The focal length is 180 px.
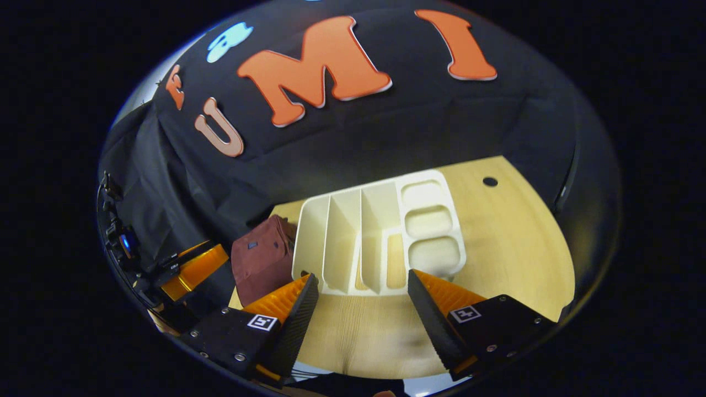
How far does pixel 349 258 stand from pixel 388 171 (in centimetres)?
34.7

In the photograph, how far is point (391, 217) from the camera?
43.7cm

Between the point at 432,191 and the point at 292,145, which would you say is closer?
the point at 432,191

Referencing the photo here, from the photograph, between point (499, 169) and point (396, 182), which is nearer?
point (396, 182)

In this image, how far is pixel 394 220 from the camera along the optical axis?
0.44 metres

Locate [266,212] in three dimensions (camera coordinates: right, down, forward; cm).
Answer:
(-44.2, 5.1, 81.6)

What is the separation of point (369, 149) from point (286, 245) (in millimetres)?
404

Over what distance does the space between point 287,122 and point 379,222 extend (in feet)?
1.33

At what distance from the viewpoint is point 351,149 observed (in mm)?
511

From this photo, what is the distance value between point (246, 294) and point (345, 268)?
34.6cm

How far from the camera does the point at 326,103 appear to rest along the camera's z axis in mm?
378

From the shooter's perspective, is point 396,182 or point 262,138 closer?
point 396,182

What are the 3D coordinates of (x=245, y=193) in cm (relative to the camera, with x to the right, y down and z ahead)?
(-51.5, -5.2, 72.2)

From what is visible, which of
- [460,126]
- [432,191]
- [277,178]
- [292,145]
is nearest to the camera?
[432,191]

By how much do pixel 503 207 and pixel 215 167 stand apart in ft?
3.53

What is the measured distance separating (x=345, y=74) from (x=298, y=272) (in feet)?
1.72

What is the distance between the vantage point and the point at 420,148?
0.49 meters

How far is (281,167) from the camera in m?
0.59

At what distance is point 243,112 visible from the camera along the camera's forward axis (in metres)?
0.39

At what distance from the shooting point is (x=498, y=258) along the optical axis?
0.932 feet

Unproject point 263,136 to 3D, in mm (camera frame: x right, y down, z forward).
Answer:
(-288, -240, 472)

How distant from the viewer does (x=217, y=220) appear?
0.68m

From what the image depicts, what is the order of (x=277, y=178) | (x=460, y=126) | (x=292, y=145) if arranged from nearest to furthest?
(x=460, y=126)
(x=292, y=145)
(x=277, y=178)
